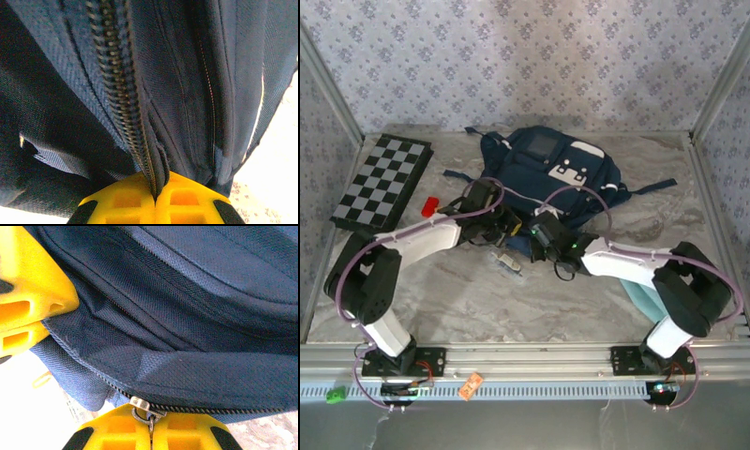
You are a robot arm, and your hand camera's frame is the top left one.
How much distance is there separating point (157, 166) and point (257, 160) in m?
0.661

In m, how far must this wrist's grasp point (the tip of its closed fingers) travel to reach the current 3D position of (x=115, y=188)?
0.027

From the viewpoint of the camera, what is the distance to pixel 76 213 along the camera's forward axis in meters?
0.057

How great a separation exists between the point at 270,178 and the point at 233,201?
0.459 feet

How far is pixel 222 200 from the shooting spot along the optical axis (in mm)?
62

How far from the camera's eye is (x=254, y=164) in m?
0.609

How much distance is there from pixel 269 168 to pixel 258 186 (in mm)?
70

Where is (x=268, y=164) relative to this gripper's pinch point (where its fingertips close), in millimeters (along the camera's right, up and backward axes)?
(381, -134, -495)

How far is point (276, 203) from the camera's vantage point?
54.6cm

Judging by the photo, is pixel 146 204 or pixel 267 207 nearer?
pixel 146 204

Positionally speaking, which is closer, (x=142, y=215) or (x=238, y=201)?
(x=142, y=215)

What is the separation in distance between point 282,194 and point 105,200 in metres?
0.671

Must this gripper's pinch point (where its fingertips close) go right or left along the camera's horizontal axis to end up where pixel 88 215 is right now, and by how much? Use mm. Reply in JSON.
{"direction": "left", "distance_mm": 20}

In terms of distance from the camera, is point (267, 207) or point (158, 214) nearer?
point (158, 214)

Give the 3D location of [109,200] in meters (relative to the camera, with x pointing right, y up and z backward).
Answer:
(-0.015, -0.031, -0.064)

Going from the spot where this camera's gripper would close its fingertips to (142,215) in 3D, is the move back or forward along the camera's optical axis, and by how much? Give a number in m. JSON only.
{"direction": "back", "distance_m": 0.037}

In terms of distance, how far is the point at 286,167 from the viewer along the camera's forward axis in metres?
0.562

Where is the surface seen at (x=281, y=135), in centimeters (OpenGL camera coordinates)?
(42.8, -7.7, -59.6)

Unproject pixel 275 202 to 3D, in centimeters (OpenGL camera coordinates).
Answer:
(37.8, -27.3, -54.8)

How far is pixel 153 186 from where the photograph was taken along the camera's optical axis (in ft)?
0.240

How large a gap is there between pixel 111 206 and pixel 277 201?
670 mm

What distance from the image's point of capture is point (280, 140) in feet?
1.947

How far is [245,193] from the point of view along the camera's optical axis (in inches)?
23.47

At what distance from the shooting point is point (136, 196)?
0.224 feet

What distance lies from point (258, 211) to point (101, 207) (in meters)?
0.674
